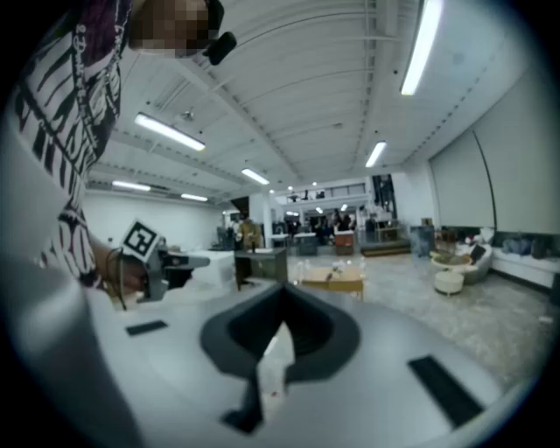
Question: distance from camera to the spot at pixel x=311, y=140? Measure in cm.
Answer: 253.4

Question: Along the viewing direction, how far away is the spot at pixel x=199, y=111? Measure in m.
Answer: 1.418

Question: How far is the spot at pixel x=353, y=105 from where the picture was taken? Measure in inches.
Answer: 59.6

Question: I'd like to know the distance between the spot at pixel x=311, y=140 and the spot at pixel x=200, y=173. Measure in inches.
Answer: 129.2

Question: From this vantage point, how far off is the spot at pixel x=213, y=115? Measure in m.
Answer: 1.557

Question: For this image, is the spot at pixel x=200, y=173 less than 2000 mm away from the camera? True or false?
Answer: false

